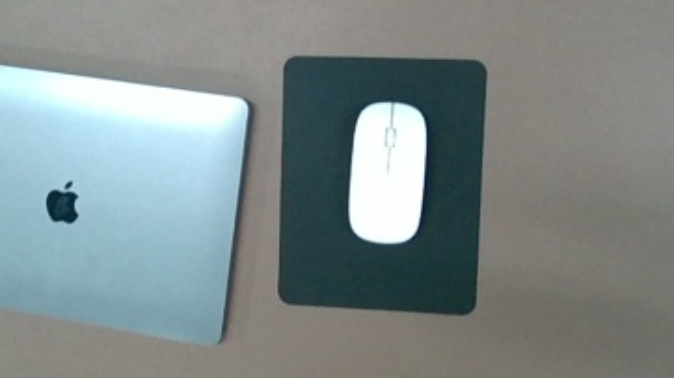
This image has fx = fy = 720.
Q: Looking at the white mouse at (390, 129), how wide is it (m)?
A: 0.058
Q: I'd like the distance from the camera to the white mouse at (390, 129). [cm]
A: 57.8
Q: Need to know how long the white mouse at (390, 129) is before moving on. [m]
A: 0.114
